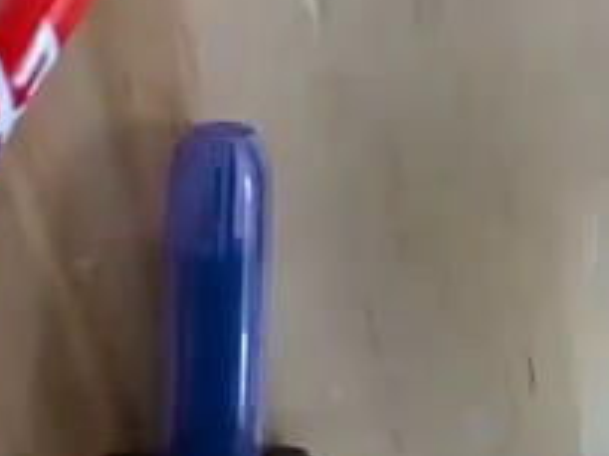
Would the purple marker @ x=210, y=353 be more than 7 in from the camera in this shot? nope
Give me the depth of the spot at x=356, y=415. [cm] Its depth is about 9.3 cm.
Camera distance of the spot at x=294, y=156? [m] It's 0.085 m away.
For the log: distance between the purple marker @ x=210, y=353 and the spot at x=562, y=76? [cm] Somewhere around 3.8 cm.
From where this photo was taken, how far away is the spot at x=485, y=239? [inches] The spot at x=485, y=239 sits about 3.6 in away.
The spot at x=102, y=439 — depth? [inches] It's roughly 3.4 in from the lens.
